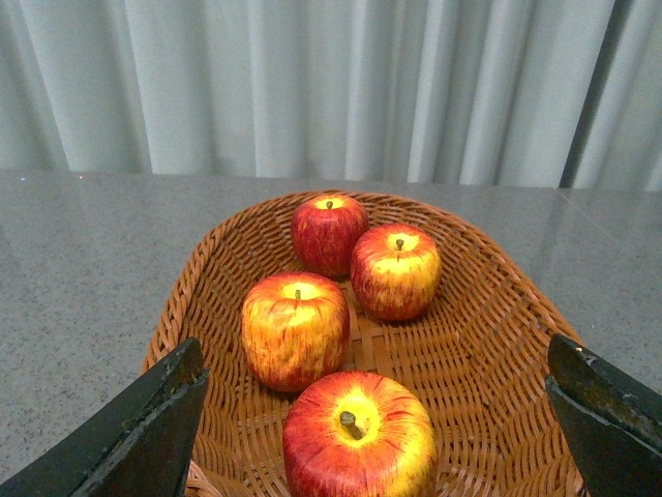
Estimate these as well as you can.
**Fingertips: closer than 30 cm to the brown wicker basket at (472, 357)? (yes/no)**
Yes.

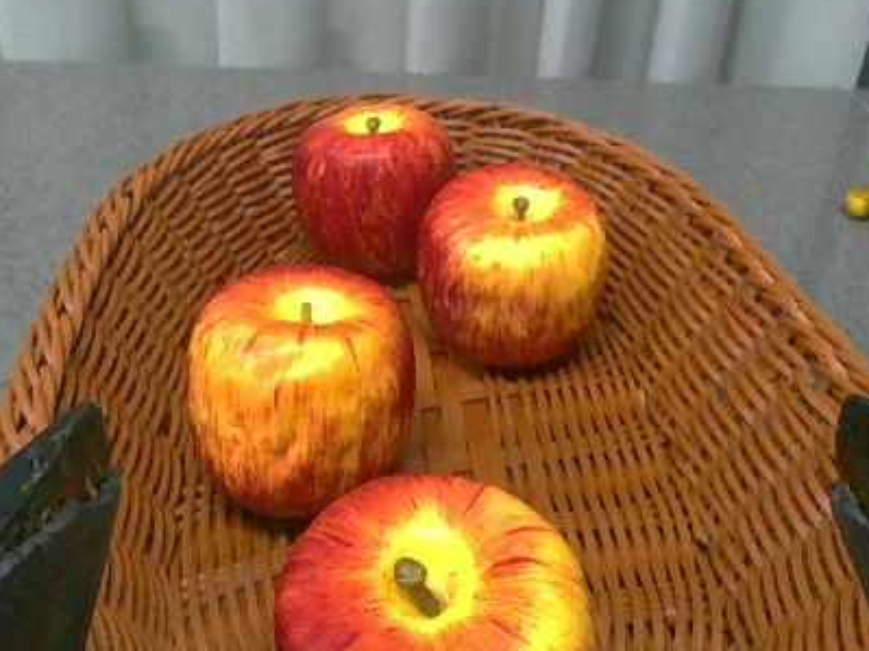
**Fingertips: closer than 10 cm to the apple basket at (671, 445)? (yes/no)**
No.

